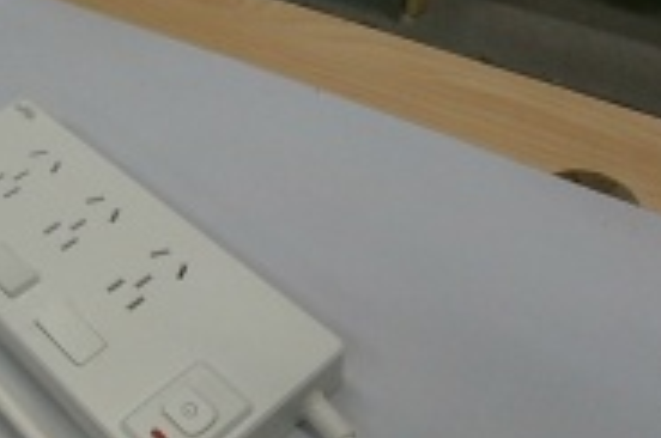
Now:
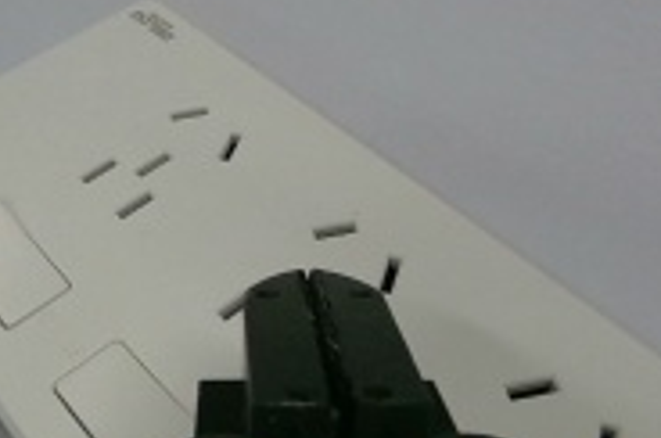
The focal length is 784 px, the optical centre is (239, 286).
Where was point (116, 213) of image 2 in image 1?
[3, 195]
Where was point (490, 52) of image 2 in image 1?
[202, 121]
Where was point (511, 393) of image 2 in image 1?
[152, 253]
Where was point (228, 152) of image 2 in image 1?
[54, 169]
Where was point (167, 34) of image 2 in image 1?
[31, 117]
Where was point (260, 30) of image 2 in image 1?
[88, 111]
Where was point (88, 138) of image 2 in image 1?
out of view
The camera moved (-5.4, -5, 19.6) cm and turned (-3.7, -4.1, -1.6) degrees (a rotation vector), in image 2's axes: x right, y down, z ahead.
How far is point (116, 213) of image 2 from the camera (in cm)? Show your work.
Same point in image 1: (3, 195)
Lens distortion: small
Without the rotation = (3, 195) rotated by (3.7, 4.1, 1.6) degrees = (64, 140)
Parallax in y = 140 - 213 = -73 px
Pixels from centre = 140 - 286 = -146 px
Depth = (focal length * move down - pixels from centre * move ahead) / parallax = (784 * (-5) - (-146) * 19.6) / (-73) = (-3920 - (-2861.6)) / (-73) = -1058.4 / (-73) = 14.5 cm
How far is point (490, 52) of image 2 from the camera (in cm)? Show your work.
Same point in image 1: (202, 121)
Lens distortion: small
Without the rotation = (202, 121) rotated by (3.7, 4.1, 1.6) degrees = (263, 67)
Parallax in x = 263 - 490 = -227 px
Pixels from centre = 263 - 239 = 24 px
Depth = (focal length * move right - pixels from centre * move ahead) / parallax = (784 * (-5.4) - 24 * 19.6) / (-227) = (-4233.6 - 470.4) / (-227) = -4704 / (-227) = 20.7 cm
